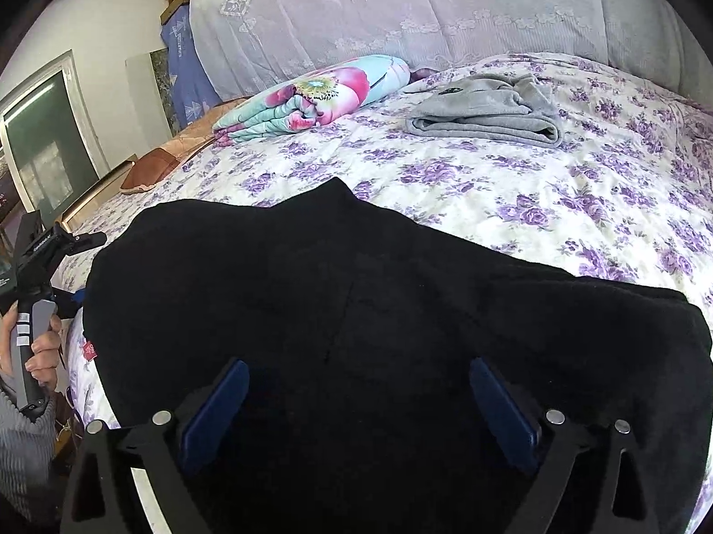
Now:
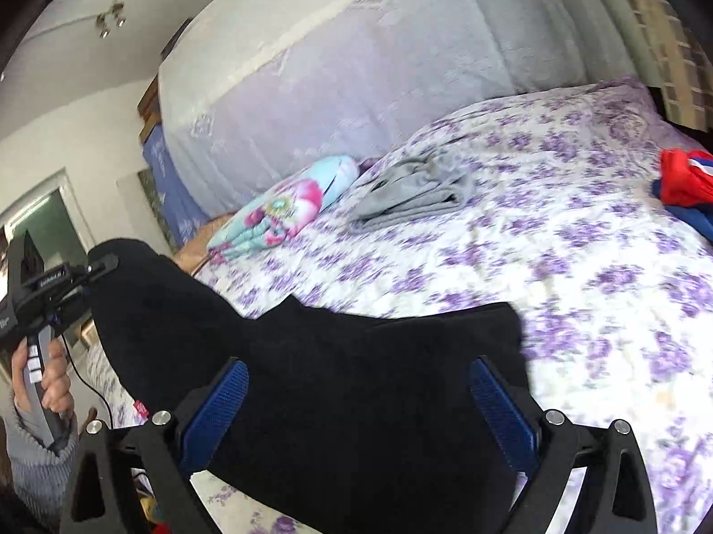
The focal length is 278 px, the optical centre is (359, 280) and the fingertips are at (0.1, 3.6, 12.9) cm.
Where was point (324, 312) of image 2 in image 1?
[394, 217]
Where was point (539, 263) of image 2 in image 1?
[666, 251]
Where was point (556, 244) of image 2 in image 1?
[672, 235]
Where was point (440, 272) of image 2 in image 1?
[561, 213]
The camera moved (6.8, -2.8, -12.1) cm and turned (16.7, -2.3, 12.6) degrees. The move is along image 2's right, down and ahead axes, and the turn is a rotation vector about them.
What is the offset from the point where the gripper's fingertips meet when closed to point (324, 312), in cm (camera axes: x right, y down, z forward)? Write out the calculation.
Match in image 1: (394, 217)
Lens distortion: small
Corrected for the turn = (394, 217) rotated by (-16.7, 2.3, -12.6) degrees = (399, 291)
Disparity in x = 399 − 324 = 75 px
Pixels from centre = 399 − 359 = 40 px
Depth = (focal length × move right − pixels from centre × move ahead) / disparity = (278 × 6.8 − 40 × (-12.1)) / 75 = (1890.4 − (-484)) / 75 = 2374.4 / 75 = 31.7 cm
Right of the camera = (x − centre x) × depth / focal length = (324 − 359) × 31.7 / 278 = -4.0 cm
Down from the camera = (y − centre y) × depth / focal length = (312 − 280) × 31.7 / 278 = 3.6 cm
From the fingertips = (right, down, depth) − fingertips = (-4.0, 3.6, 31.7) − (0.1, 3.6, 12.9) = (-4.1, 0.0, 18.8) cm
Between the fingers? no
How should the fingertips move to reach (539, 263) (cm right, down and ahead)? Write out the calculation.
Match in image 1: (666, 251)
Lens distortion: too large to triangulate
Depth ≈ 24.4 cm
Right of the camera ≈ 18.7 cm
Down from the camera ≈ -1.8 cm
From the fingertips = (right, down, depth) − fingertips = (18.7, -1.8, 24.4) − (0.1, 3.6, 12.9) = (18.6, -5.4, 11.5) cm
Between the fingers? no
